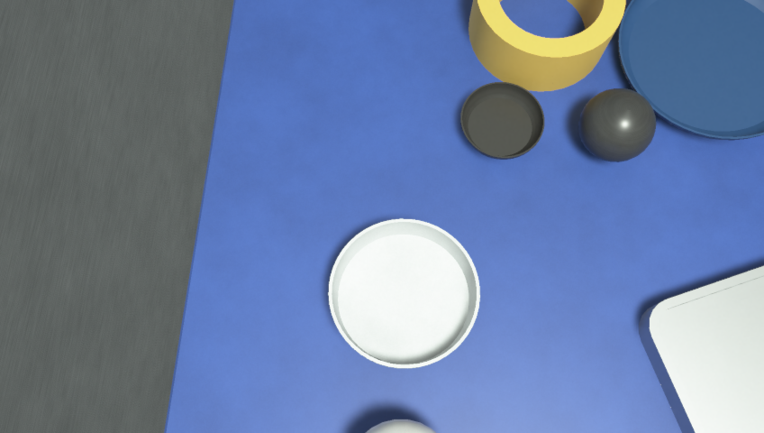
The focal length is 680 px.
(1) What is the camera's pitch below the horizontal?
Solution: 72°
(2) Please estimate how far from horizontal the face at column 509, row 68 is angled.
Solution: 90°
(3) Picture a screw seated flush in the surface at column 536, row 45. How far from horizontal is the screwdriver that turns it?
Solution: 90°
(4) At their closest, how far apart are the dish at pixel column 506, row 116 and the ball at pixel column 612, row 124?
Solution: 0.9 in
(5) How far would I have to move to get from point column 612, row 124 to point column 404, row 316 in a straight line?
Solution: 7.4 in
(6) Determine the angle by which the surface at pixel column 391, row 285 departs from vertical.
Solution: 90°
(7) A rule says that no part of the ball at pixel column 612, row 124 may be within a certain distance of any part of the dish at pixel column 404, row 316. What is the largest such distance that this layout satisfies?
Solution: 4.6 in
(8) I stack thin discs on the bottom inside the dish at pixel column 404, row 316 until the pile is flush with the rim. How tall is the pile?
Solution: 0.8 in
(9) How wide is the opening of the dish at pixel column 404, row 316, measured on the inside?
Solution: 3.7 in
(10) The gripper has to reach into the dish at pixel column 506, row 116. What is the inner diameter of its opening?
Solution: 2.3 in
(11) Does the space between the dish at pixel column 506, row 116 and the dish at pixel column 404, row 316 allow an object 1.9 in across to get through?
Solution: yep
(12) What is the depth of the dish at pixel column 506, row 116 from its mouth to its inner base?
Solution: 0.5 in
